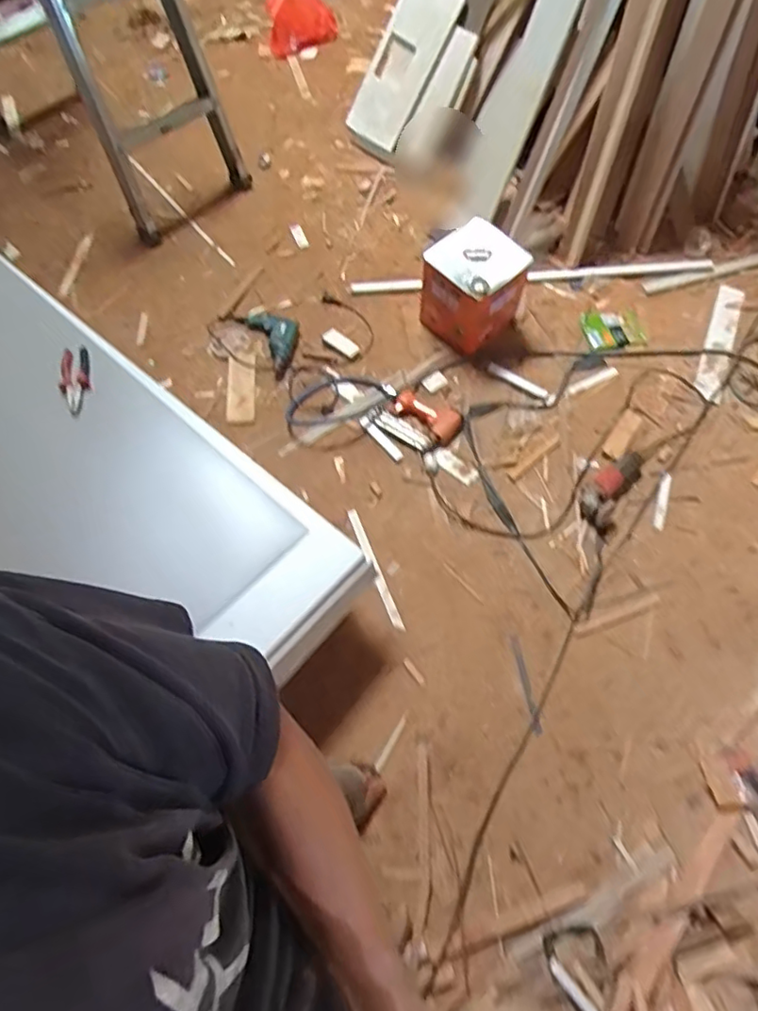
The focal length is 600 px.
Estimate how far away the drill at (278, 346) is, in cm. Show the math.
Edges: (248, 315), (282, 379)
True size across the view ≈ 22.1 cm
Size in pixels = √((282 - 248)² + (379 - 315)²) = 72 px
Depth = focal length × true size / size in pixels = 600 × 22.1 / 72 = 184.2 cm
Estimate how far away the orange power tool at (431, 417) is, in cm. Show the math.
Edges: (399, 393), (457, 435)
True size across the view ≈ 20.2 cm
Size in pixels = √((457 - 399)² + (435 - 393)²) = 72 px
Depth = focal length × true size / size in pixels = 600 × 20.2 / 72 = 168.3 cm
